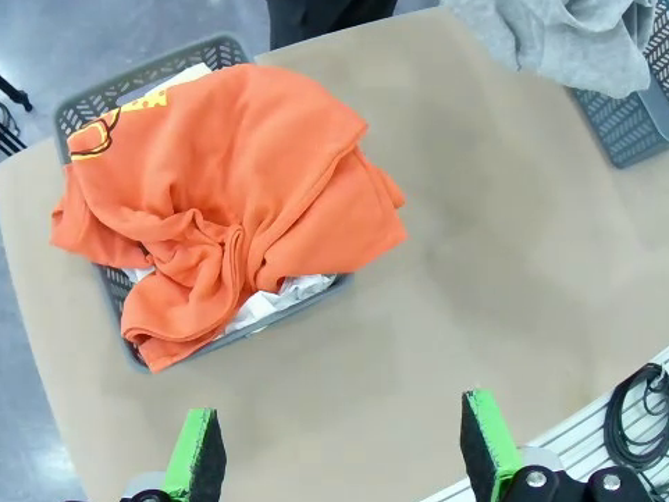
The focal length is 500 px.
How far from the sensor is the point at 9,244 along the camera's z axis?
546 mm

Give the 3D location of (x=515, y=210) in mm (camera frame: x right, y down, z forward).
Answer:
(233, -53, 621)

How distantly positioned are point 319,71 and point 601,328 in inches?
19.89

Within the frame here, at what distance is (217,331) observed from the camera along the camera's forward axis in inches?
16.93

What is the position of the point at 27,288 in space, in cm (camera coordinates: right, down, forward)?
(-37.5, 4.4, 53.7)

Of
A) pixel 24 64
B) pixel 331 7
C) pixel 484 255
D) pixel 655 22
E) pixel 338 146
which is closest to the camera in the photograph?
pixel 338 146

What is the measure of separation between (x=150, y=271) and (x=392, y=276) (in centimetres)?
27.6

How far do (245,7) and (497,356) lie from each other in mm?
1555

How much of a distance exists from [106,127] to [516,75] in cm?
55.3

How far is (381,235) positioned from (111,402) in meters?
0.358

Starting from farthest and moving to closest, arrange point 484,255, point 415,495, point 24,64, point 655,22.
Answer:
point 24,64 → point 655,22 → point 484,255 → point 415,495

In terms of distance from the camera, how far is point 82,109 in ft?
1.595

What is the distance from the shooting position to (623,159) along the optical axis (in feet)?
2.068

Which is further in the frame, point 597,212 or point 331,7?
point 331,7

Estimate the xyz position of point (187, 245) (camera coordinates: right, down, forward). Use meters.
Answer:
(-0.131, -0.005, 0.436)

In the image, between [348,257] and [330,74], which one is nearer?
[348,257]

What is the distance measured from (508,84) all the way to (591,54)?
32.5 cm

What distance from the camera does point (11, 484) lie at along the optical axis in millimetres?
1215

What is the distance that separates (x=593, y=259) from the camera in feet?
2.031

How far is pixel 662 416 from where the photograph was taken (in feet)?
2.375

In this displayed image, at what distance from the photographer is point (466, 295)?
59.0 cm

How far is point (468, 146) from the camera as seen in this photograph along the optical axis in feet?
2.080

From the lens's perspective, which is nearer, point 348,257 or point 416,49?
point 348,257
